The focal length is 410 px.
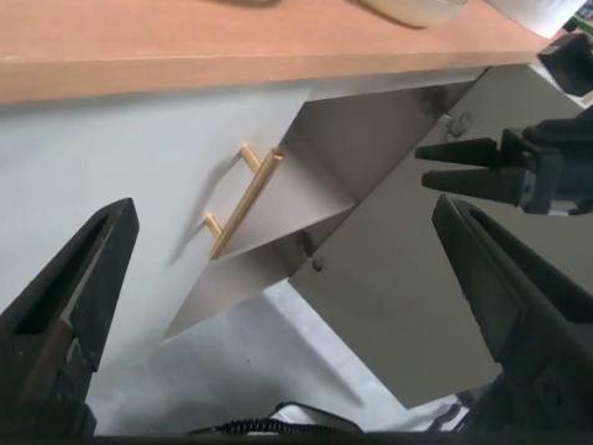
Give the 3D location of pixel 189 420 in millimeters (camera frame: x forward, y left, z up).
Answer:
(792, 219, -406)

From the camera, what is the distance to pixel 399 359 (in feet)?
2.917

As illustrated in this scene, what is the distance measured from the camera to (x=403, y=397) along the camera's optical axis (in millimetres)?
926

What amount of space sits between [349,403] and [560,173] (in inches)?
31.77

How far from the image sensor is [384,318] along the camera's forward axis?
870 millimetres

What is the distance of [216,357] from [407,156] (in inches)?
23.42

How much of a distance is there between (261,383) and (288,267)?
277mm

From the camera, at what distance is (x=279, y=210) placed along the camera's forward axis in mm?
677

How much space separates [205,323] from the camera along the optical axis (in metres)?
0.937

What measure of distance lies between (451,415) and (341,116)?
84.9 cm

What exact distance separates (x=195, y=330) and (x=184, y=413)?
0.604 ft

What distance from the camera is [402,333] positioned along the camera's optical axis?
2.820 ft

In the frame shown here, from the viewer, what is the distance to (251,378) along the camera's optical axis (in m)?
0.914

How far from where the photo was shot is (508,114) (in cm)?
60.8

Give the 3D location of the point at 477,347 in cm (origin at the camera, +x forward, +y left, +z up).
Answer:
(77.2, -33.4, -23.4)

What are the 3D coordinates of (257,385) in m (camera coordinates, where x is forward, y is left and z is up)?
(0.911, 0.092, -0.374)

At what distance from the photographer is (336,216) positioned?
2.738 feet
